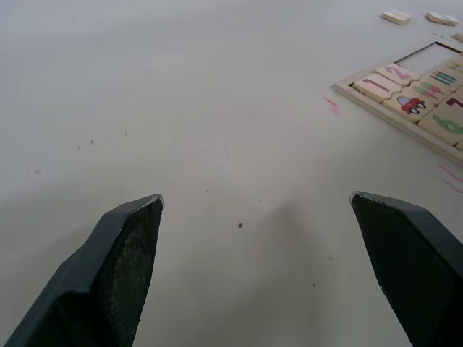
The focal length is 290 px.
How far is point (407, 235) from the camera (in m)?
0.07
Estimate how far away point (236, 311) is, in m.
0.10
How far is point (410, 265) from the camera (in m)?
0.07
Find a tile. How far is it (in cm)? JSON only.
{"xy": [398, 74], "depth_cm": 24.7}
